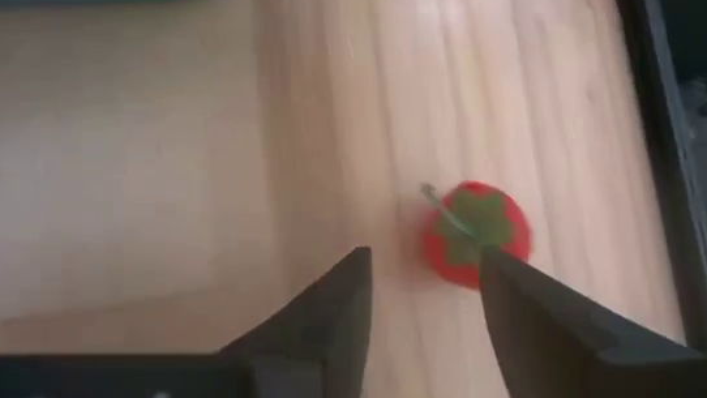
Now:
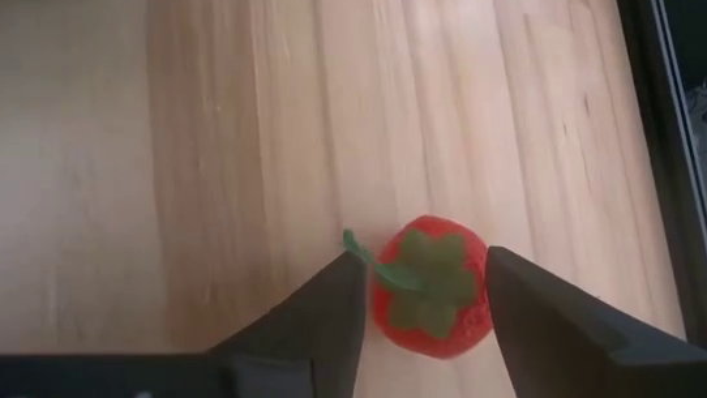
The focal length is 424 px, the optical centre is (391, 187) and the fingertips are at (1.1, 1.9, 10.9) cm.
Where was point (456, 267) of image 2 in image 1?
[498, 218]
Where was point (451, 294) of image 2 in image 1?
[495, 240]
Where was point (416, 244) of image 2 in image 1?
[465, 201]
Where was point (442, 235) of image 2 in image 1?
[487, 195]
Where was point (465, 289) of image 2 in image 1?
[506, 237]
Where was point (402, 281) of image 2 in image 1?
[459, 225]
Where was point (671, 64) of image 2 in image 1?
[665, 61]
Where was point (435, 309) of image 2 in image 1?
[480, 252]
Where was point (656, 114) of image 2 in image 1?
[653, 109]
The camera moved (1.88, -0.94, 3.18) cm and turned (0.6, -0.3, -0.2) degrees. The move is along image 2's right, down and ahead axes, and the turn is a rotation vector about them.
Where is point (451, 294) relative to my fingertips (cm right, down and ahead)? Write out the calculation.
Same point in image 1: (495, 240)
Lens distortion: small
Without the rotation = (495, 240) rotated by (-0.6, 0.3, 0.2) degrees = (497, 245)
Parallax in y = 245 - 294 = -49 px
Pixels from centre = 245 - 187 = 58 px
Depth = (focal length * move down - pixels from centre * move ahead) / parallax = (424 * (-0.94) - 58 * 3.18) / (-49) = (-398.56 - 184.44) / (-49) = -583 / (-49) = 11.9 cm
Right of the camera = (x - centre x) * depth / focal length = (451 - 391) * 11.9 / 424 = 1.7 cm
Down from the camera = (y - centre y) * depth / focal length = (294 - 187) * 11.9 / 424 = 3.0 cm
From the fingertips = (right, down, depth) - fingertips = (1.7, 3.0, 11.9) - (1.1, 1.9, 10.9) = (0.6, 1.1, 1.0) cm
Would closing now pinch that exact spot? maybe
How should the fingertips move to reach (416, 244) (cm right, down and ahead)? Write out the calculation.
Same point in image 1: (465, 201)
Lens distortion: small
Without the rotation = (465, 201) rotated by (-0.6, 0.3, 0.2) degrees = (467, 206)
Parallax in x = 467 - 416 = 51 px
Pixels from centre = 467 - 391 = 76 px
Depth = (focal length * move right - pixels from centre * move ahead) / parallax = (424 * 1.88 - 76 * 3.18) / 51 = (797.12 - 241.68) / 51 = 555.44 / 51 = 10.9 cm
Right of the camera = (x - centre x) * depth / focal length = (416 - 391) * 10.9 / 424 = 0.6 cm
Down from the camera = (y - centre y) * depth / focal length = (244 - 187) * 10.9 / 424 = 1.5 cm
From the fingertips = (right, down, depth) - fingertips = (0.6, 1.5, 10.9) - (1.1, 1.9, 10.9) = (-0.5, -0.4, 0.0) cm
Would closing now pinch that exact spot? yes
